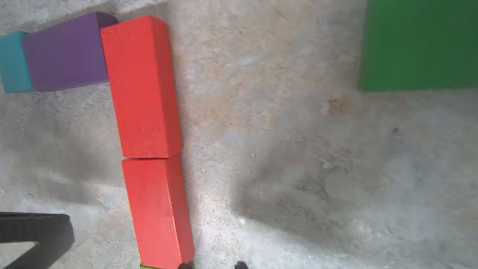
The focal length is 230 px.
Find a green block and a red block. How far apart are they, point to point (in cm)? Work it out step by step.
Green block: at (433, 17), depth: about 6.5 cm
Red block: at (137, 40), depth: about 10.4 cm
Gap across the image: about 9.9 cm
Depth gap = 10.4 - 6.5 = 3.9 cm
Straight-line distance = sqrt(gap across the image^2 + depth gap^2) = sqrt(9.9^2 + 3.9^2) = 10.6 cm
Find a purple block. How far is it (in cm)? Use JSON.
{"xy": [65, 55], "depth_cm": 12.2}
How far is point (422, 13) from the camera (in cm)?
6.6
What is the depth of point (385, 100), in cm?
8.7
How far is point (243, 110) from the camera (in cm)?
11.0
